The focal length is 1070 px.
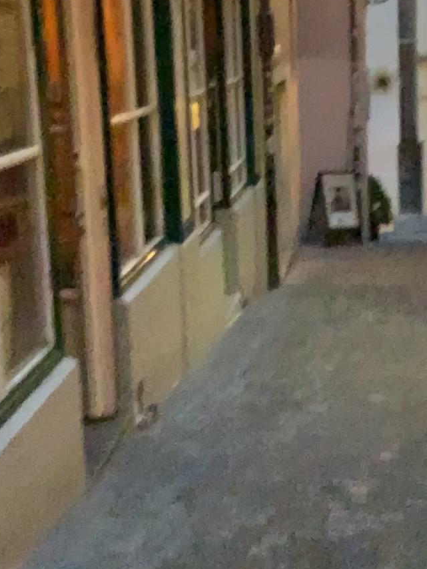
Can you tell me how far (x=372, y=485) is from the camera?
13.8 ft

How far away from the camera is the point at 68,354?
4.64 metres

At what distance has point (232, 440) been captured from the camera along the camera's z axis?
4809 millimetres

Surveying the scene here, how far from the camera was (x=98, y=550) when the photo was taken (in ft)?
11.7

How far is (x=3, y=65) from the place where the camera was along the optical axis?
3616 millimetres

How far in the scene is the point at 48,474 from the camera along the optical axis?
3793 mm
